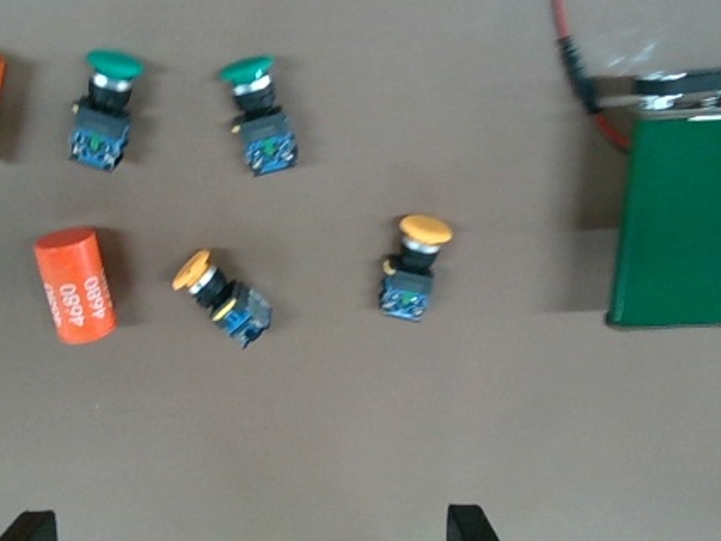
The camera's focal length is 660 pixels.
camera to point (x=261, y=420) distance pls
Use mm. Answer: about 590mm
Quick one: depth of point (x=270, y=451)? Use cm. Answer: about 60.4cm
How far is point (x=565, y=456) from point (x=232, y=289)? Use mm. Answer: about 347mm
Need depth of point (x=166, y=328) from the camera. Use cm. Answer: about 54.7cm
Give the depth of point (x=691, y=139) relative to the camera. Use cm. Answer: about 44.4cm
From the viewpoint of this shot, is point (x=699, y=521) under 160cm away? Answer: yes
